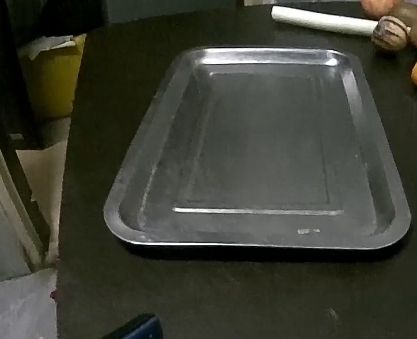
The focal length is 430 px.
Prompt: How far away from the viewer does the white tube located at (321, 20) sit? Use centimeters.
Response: 55.3

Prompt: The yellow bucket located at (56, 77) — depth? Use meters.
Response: 1.741

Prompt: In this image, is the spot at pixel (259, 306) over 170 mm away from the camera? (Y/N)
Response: Y.

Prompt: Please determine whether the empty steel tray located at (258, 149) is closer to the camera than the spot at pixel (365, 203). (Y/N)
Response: N.

